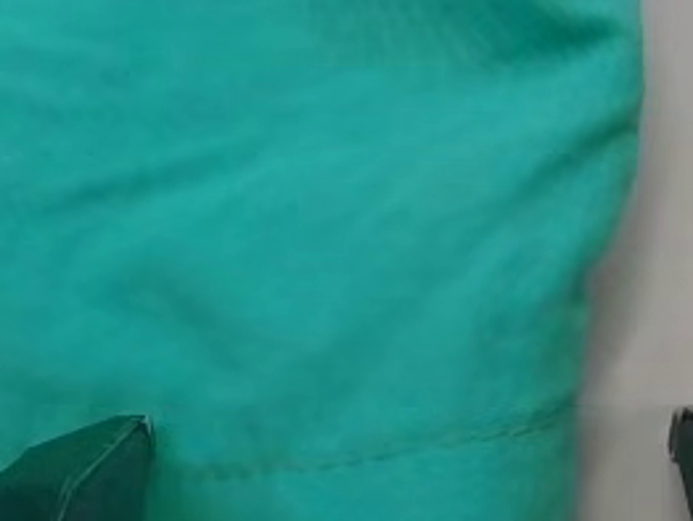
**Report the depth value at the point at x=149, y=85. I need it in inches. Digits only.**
4.0

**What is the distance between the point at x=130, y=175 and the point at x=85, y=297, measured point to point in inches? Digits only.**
0.5

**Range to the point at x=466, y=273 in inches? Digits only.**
3.6

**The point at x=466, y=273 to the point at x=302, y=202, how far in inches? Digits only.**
0.7

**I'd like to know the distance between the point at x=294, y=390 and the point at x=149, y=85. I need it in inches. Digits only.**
1.3

